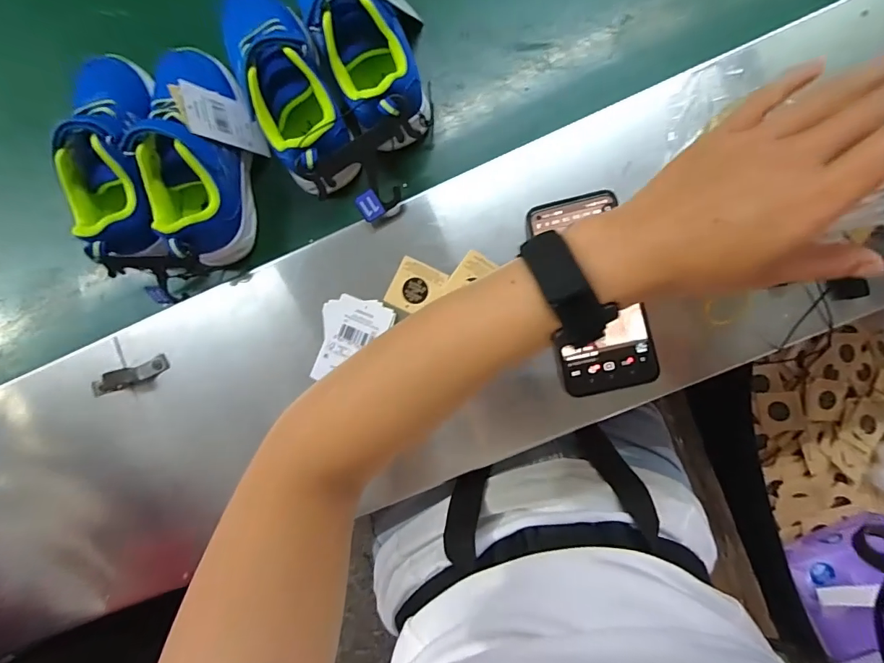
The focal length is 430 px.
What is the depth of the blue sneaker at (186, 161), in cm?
38.5
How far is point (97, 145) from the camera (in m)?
0.369
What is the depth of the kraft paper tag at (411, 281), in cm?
37.8
